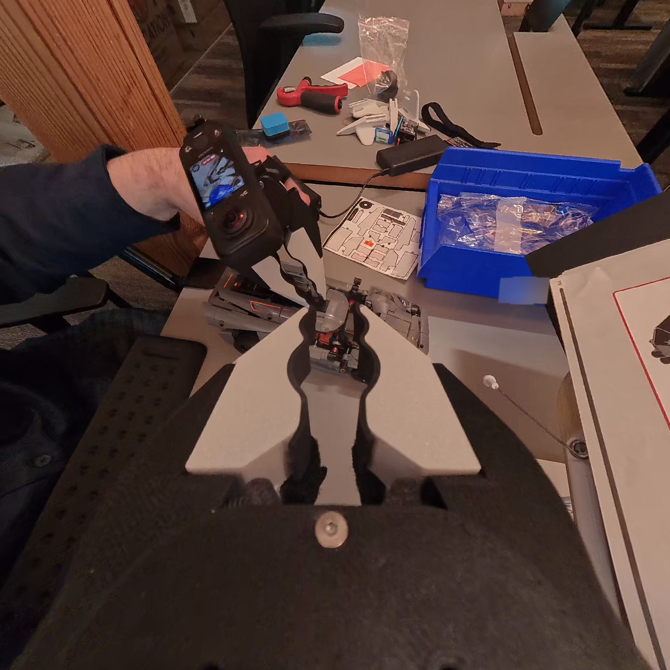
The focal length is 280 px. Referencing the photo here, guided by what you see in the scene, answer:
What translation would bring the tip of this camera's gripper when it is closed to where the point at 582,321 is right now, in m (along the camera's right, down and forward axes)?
(0.176, 0.005, 0.048)

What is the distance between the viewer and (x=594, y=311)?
0.199 meters

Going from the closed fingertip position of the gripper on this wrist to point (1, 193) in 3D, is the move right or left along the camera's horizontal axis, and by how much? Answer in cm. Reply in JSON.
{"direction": "left", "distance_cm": 29.0}

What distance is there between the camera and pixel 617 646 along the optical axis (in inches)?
1.60

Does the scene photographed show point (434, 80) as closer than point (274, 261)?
No

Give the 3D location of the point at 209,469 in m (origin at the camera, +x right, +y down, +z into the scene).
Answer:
(-0.028, 0.030, 0.063)

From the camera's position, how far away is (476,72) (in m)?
0.696

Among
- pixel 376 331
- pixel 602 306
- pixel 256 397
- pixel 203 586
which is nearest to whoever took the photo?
pixel 203 586

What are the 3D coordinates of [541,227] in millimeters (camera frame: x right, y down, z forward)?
(334, -174, 456)

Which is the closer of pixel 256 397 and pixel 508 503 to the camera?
pixel 508 503

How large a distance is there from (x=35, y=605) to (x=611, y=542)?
1.503 ft

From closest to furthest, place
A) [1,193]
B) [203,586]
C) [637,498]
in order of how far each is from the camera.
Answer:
1. [203,586]
2. [637,498]
3. [1,193]

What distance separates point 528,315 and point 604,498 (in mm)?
331

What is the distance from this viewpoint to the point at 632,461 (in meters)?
0.140

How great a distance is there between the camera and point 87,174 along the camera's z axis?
245mm

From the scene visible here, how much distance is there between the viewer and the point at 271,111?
0.645 m

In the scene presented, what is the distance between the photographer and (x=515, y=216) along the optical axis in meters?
0.460

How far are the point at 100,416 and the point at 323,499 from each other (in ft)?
0.944

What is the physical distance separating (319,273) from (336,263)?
0.171 m

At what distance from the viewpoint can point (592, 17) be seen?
8.815 feet

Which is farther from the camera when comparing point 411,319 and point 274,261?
point 411,319

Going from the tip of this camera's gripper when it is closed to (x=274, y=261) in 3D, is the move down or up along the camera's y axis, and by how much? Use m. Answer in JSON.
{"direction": "up", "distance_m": 0.059}

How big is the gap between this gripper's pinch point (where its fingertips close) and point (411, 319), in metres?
0.232

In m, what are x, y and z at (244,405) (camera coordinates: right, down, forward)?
(-0.025, 0.020, 0.078)

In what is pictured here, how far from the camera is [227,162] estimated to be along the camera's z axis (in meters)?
0.193

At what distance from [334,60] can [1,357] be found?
0.976 meters

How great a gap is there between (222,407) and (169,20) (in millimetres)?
3624
